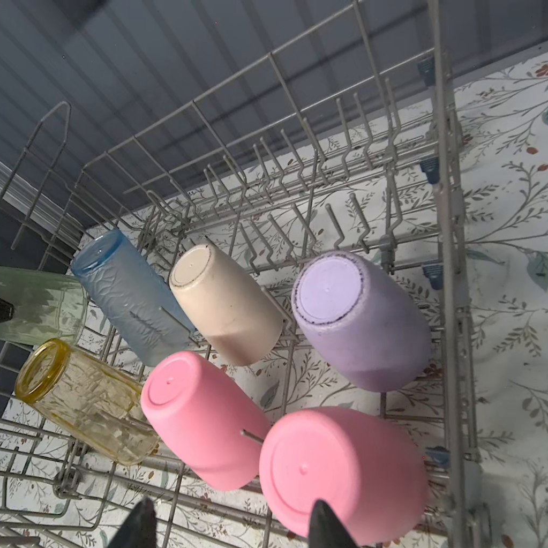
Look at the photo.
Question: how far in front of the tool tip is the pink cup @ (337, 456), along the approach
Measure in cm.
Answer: 6.8

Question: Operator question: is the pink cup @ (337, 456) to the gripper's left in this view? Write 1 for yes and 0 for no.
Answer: 0

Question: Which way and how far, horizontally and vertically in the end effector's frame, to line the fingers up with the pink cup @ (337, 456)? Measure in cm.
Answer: right by 5.5, then down by 5.3

